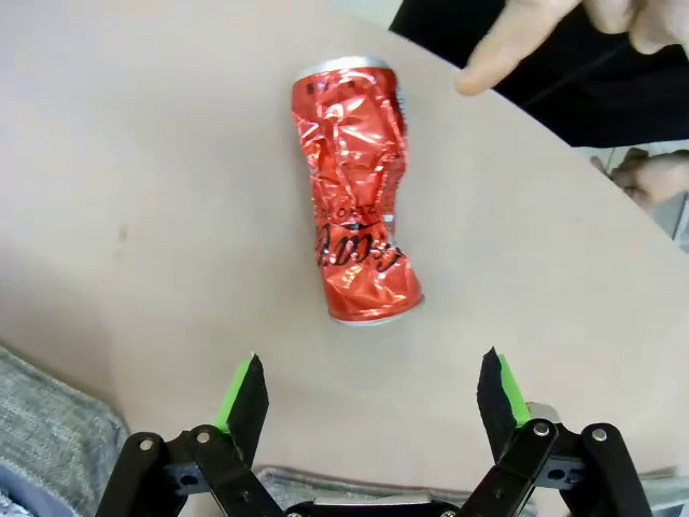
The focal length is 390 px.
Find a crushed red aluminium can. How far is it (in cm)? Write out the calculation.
Pixel: (356, 194)
Endpoints: (338, 59), (382, 319)
Apparent span = √((382 - 338)² + (319 - 59)²) = 264 px
Real span ≈ 12.3 cm
Distance = focal length · real span / apparent span = 390 · 12.3 / 264 = 18.2 cm
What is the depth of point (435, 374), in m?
0.25
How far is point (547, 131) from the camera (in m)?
0.24
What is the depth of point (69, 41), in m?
0.17
